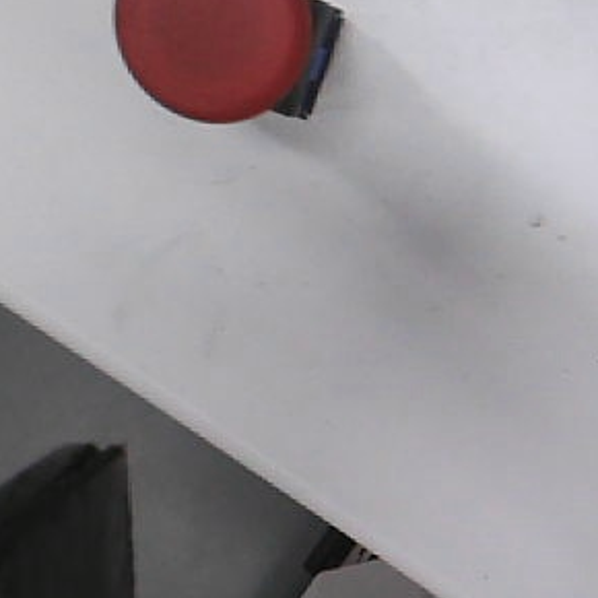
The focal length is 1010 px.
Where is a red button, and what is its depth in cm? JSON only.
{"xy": [215, 23], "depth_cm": 19.7}
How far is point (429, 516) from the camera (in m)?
0.295
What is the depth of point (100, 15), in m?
0.269
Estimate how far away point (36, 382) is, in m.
1.103
